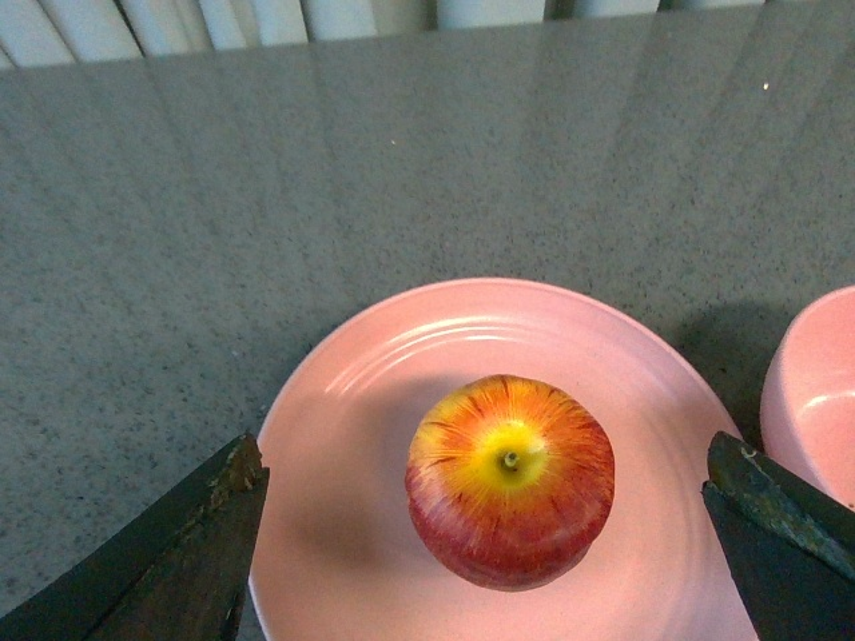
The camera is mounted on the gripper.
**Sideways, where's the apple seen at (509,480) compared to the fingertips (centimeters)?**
right by 1.7 cm

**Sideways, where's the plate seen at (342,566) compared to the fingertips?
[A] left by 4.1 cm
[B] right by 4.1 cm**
A

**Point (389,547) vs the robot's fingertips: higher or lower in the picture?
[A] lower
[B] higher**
A

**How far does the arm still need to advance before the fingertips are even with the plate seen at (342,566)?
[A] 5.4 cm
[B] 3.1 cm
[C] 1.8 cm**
A

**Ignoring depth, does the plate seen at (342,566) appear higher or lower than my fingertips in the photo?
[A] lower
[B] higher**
A

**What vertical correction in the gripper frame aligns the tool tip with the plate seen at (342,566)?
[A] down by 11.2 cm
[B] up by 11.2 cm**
A

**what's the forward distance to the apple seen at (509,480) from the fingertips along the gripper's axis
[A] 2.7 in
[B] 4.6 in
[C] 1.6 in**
C

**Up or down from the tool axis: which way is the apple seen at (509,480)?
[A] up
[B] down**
B

